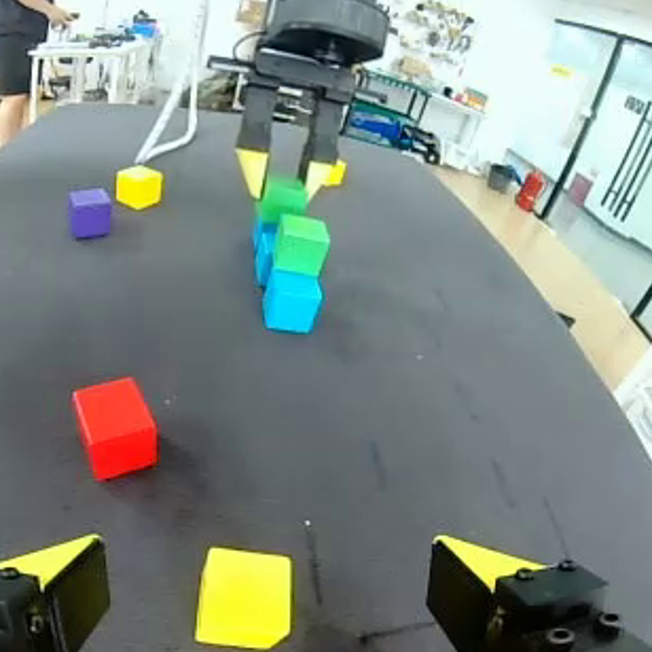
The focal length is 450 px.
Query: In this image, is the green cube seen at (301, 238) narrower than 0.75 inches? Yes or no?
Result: no
